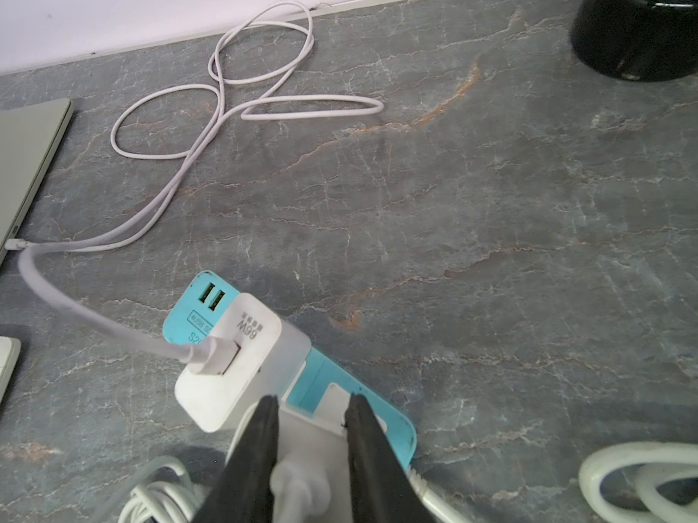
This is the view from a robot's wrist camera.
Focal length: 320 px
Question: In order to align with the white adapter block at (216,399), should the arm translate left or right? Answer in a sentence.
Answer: In this image, the white adapter block at (216,399) sits on the gripper's left.

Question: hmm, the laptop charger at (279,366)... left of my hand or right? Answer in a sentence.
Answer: Compared with the jaws, the laptop charger at (279,366) is off to the left.

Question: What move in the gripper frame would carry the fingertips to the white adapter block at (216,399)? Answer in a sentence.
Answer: The fingertips will meet the white adapter block at (216,399) after a gripper-frame move of 3.8 cm to the left, 2.6 cm down and 2.6 cm forward.

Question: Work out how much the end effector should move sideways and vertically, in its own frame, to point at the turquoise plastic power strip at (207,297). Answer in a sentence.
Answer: The sideways and vertical offset from the gripper's axis to the turquoise plastic power strip at (207,297) is 6.7 cm to the left and 3.7 cm down.

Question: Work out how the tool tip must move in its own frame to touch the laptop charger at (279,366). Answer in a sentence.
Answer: In the tool frame, the offset from the fingertips to the laptop charger at (279,366) is 1.4 cm to the left, 2.7 cm down and 4.3 cm forward.

